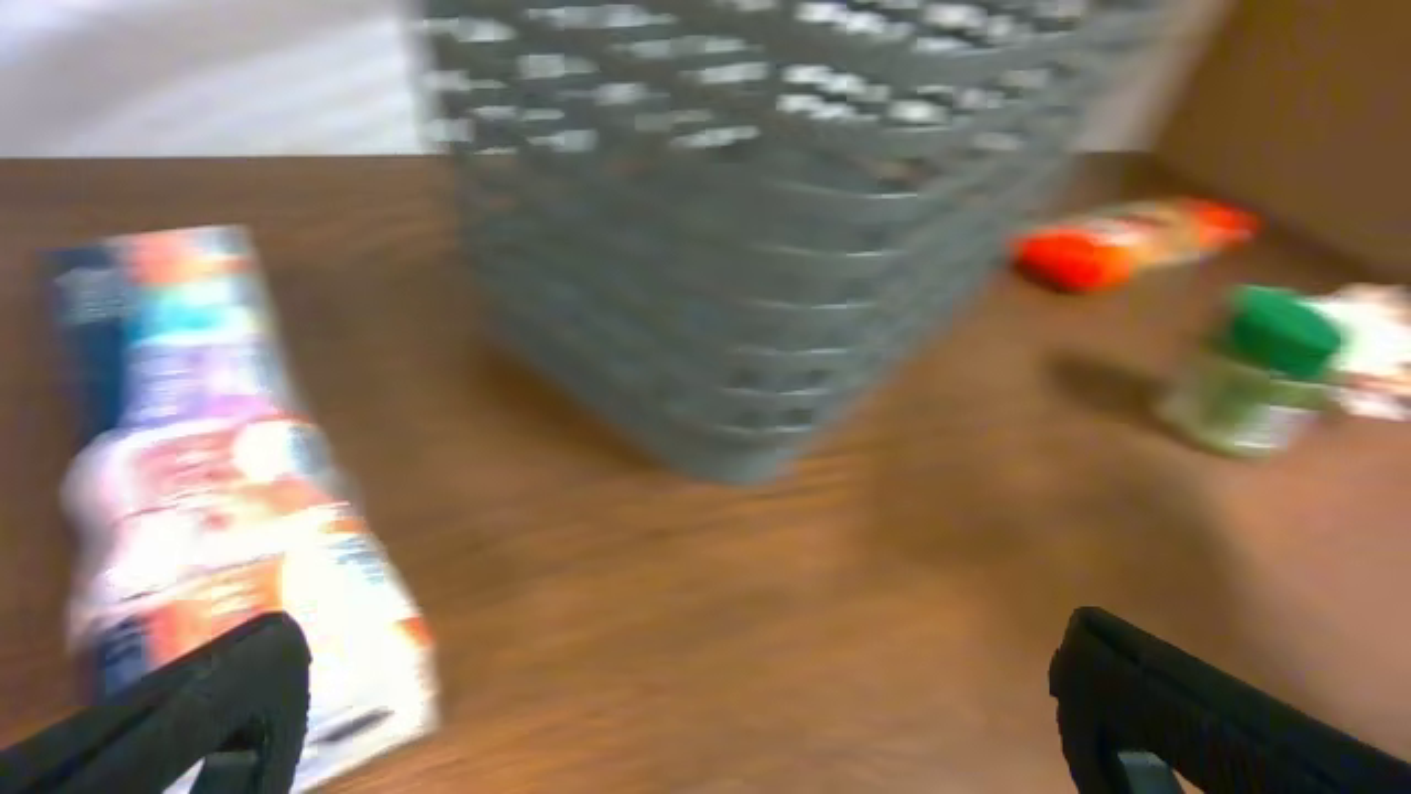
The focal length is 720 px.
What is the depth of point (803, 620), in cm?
29.2
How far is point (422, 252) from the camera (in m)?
0.46
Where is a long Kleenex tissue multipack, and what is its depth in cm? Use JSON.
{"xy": [228, 539], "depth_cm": 20.6}
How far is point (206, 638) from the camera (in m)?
0.18
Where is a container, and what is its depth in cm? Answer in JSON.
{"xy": [1251, 393], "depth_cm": 40.6}
